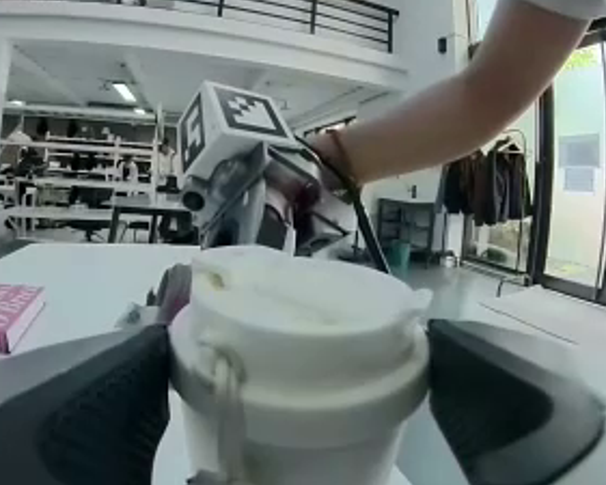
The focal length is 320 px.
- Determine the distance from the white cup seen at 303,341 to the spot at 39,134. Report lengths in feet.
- approximately 15.6 ft
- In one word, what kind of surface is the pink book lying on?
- Table
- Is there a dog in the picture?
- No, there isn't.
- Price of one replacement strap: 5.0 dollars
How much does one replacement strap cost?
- 5.0 dollars
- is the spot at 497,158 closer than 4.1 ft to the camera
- no
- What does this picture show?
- A white lidded container sits between two dark gripper fingers, while a person's arm holds another device with a marker-covered cube in a bright workshop-like room.
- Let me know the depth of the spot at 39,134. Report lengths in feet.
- approximately 10.7 ft
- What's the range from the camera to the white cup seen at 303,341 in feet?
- approximately 0.3 ft
